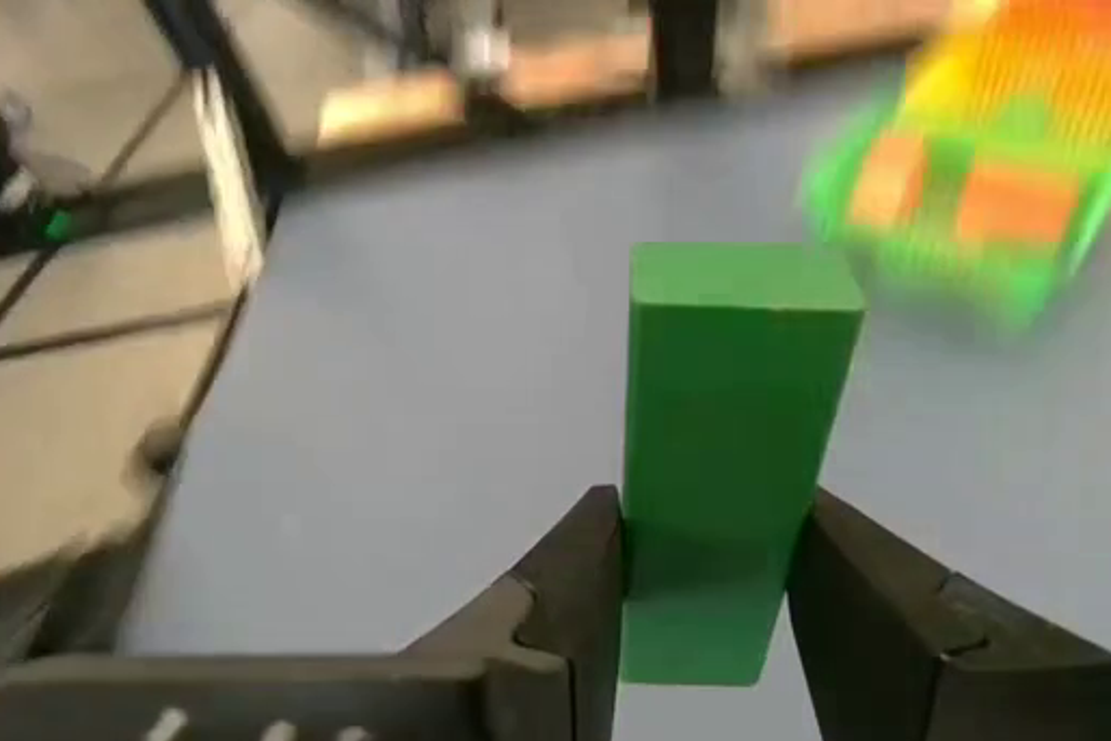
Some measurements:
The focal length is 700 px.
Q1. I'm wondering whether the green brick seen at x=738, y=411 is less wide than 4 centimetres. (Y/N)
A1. Y

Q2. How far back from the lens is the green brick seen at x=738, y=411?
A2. Somewhere near 8.0 centimetres.

